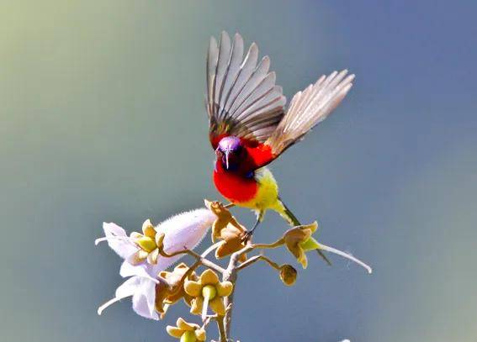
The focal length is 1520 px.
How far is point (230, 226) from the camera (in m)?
0.750
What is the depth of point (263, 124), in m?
0.778
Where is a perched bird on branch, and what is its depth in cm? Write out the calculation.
Location: (258, 123)
Edges: (250, 234), (255, 44)
Apparent size = sqrt((255 - 250)**2 + (234 - 44)**2) = 190 px
True size ~ 9.6 cm
Depth = focal length * true size / apparent size = 1520 * 9.6 / 190 = 76.8 cm
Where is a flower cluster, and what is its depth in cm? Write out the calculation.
Location: (187, 279)
Edges: (121, 274), (368, 266)
Apparent size = sqrt((368 - 121)**2 + (274 - 266)**2) = 247 px
True size ~ 11.7 cm
Depth = focal length * true size / apparent size = 1520 * 11.7 / 247 = 72.0 cm
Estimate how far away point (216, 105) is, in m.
0.776
